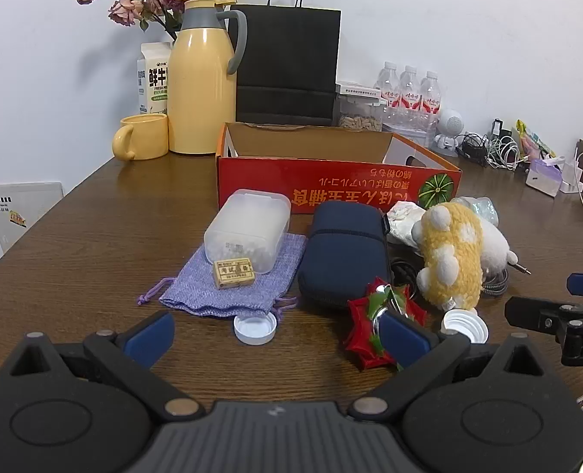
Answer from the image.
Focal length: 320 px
Operator: I'd like to know the distance between the navy zip case @ (344, 256) and the yellow thermos jug @ (204, 84). Tell me briefly.
Robot: Roughly 45.0 cm.
Operator: Estimate the distance from the camera to the black paper bag @ (288, 67). Tell me briefly.
Robot: Close to 65.4 cm.
Operator: Quick sanity check: the yellow-and-white plush toy @ (452, 256) more than 10 cm out from the camera?
Robot: Yep.
Operator: which is deeper the surface at (353, 258) or the yellow thermos jug @ (204, 84)
Tell me briefly.
Robot: The yellow thermos jug @ (204, 84), it's more distant.
